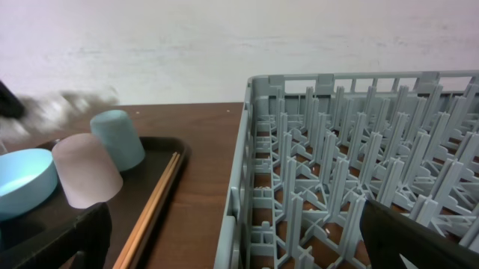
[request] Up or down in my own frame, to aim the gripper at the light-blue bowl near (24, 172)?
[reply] The gripper should go down.
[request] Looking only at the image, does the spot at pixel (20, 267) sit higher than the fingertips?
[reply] Nope.
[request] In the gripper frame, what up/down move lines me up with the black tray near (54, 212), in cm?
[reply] In gripper coordinates, the vertical correction needed to align with the black tray near (54, 212) is 16.1 cm down.
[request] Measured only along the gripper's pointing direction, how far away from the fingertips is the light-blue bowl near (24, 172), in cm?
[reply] 24.9 cm more.
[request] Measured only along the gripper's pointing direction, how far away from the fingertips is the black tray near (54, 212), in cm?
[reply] 17.7 cm more.
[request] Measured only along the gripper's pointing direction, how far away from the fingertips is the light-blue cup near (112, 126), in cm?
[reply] 26.5 cm more.
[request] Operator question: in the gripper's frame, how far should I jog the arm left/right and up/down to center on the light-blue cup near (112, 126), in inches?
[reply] Move the gripper 7.5 in left and 2.8 in down.
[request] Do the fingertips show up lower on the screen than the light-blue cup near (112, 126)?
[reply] Yep.
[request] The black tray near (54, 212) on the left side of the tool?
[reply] yep
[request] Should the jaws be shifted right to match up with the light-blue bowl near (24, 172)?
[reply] nope
